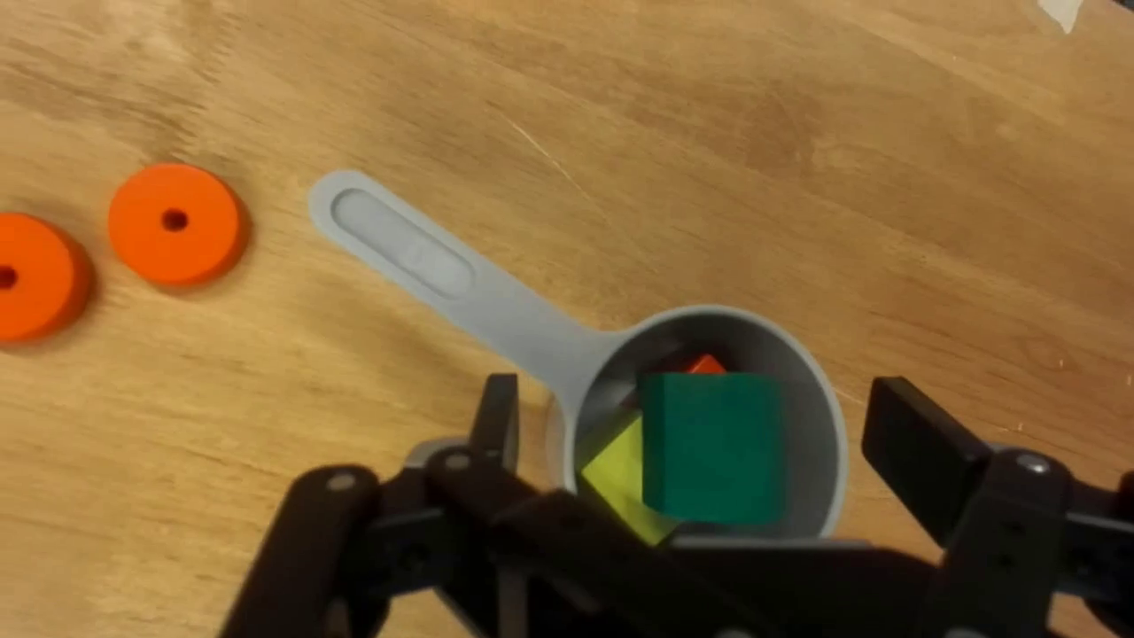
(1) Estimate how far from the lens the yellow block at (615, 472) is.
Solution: approx. 21.6 cm
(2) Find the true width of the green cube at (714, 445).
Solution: approx. 4.3 cm
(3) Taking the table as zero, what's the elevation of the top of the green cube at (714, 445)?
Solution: approx. 4.9 cm
